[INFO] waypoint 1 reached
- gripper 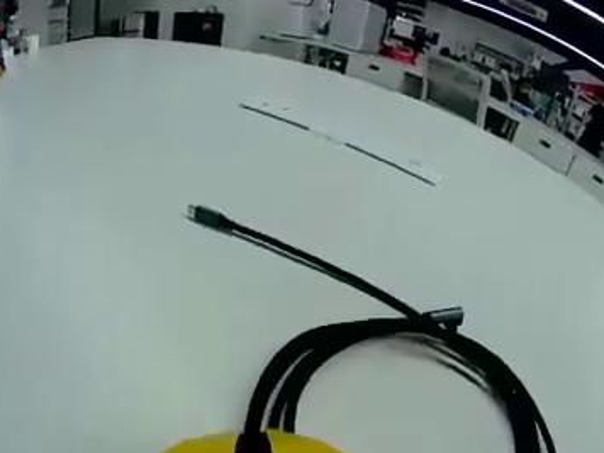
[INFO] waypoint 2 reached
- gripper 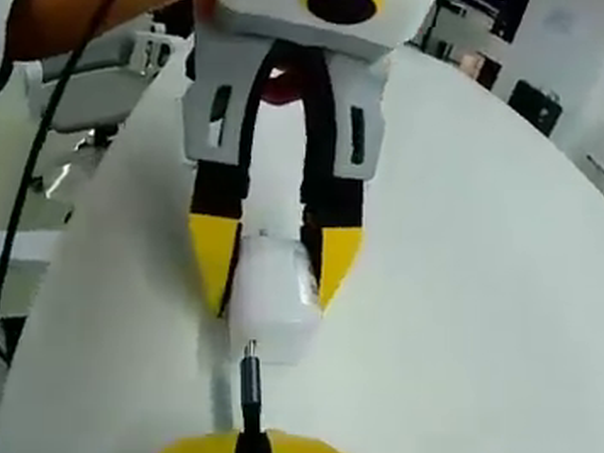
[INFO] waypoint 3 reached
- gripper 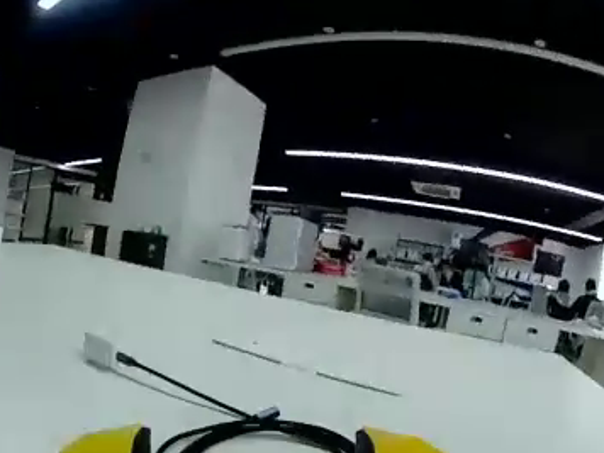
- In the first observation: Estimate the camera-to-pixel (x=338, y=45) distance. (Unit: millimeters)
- Looks like 2427mm.
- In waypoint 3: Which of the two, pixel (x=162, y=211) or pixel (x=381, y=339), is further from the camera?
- Pixel (x=162, y=211) is deeper.
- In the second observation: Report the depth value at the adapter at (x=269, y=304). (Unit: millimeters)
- Close to 135mm.
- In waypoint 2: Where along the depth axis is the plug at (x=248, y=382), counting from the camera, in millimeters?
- It's roughly 123mm from the lens.
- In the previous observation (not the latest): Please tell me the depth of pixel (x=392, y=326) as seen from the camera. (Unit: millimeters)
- It's 196mm away.
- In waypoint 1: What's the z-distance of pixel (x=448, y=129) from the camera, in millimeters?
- Pixel (x=448, y=129) sits about 724mm away.
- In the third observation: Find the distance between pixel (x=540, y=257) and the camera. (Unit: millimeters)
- Its depth is about 4433mm.
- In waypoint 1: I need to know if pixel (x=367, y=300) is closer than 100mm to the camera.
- No.
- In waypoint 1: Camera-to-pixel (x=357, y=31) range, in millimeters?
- Estimated at 2281mm.
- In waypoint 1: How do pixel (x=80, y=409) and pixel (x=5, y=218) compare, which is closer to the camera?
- Going with pixel (x=80, y=409).
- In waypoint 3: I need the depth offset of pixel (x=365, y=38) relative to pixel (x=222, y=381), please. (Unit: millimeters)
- Just about 2255mm.
